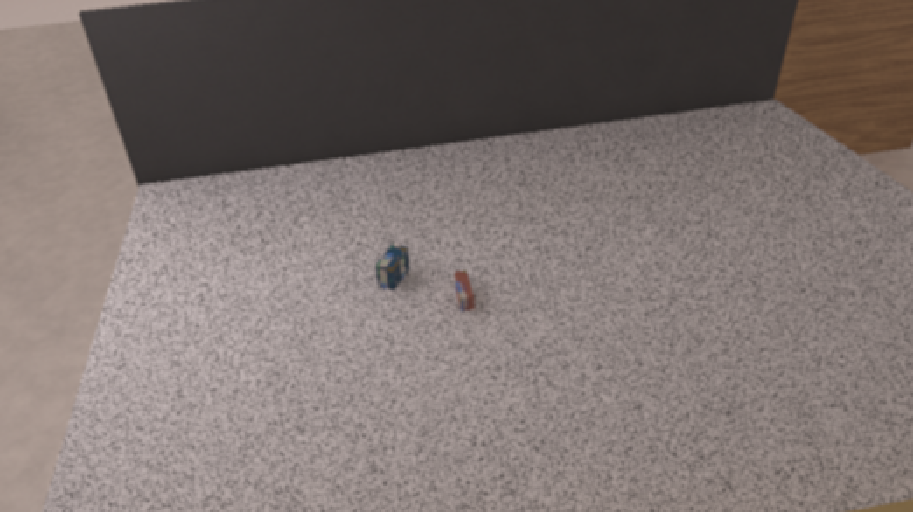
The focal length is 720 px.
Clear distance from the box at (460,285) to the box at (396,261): 89 mm
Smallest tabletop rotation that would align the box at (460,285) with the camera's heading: 8 deg
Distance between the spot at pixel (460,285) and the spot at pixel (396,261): 117 mm
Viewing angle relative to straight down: 56 deg
